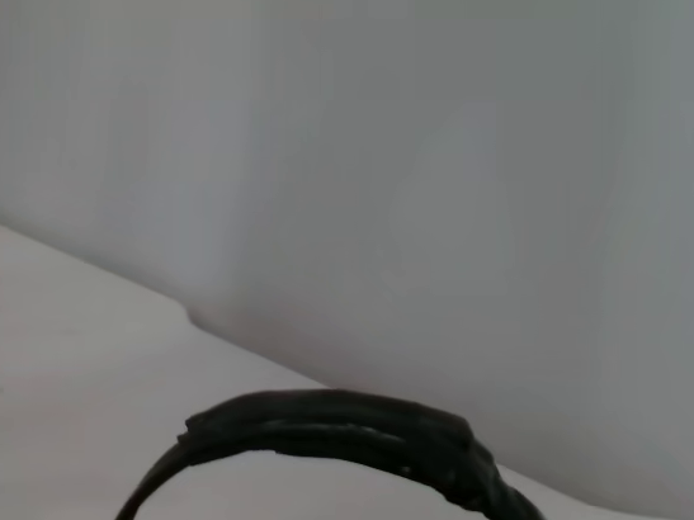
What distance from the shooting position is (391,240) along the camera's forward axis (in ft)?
1.63

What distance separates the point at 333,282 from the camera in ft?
1.75

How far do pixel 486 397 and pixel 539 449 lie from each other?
4.2 centimetres

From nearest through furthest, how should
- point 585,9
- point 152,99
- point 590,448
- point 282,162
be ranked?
point 585,9, point 590,448, point 282,162, point 152,99

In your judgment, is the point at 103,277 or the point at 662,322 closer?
the point at 662,322

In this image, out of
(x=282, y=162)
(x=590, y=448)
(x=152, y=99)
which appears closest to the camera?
(x=590, y=448)

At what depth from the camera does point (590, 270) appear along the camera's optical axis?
42.1cm

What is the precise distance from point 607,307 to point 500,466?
11.7cm

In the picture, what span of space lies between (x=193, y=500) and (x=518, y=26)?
29.8 centimetres

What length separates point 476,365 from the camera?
0.48 meters

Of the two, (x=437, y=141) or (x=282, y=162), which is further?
(x=282, y=162)

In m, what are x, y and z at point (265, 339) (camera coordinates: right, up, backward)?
(-0.062, -0.060, -0.586)

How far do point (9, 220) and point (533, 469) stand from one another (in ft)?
1.93

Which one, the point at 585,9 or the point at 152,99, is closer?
the point at 585,9

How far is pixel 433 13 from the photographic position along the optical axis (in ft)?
1.46

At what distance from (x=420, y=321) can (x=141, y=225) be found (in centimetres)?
28.5

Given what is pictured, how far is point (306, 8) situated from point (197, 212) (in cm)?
19.1

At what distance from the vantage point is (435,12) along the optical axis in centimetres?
44.4

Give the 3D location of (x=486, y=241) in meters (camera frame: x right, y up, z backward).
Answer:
(0.083, 0.011, -0.455)

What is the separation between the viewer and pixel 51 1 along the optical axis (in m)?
0.67

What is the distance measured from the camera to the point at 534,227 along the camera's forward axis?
43.4 cm

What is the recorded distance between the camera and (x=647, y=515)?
0.42 metres

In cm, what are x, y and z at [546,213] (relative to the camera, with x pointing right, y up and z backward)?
(11.1, 2.6, -42.9)
